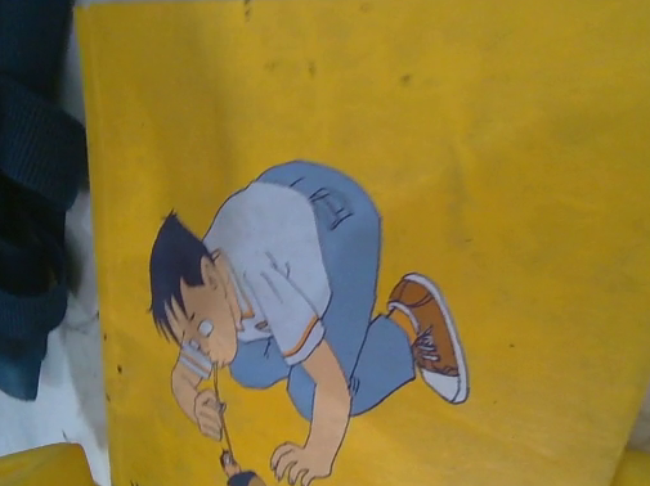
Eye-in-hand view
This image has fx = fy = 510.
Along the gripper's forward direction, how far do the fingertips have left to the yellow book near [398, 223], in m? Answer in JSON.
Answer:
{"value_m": 0.019}
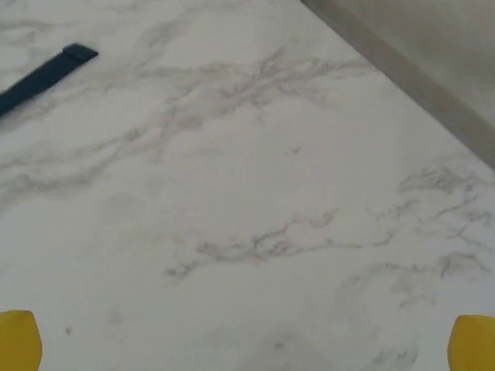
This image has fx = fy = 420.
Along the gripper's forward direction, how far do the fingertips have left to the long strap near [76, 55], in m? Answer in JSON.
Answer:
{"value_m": 0.267}
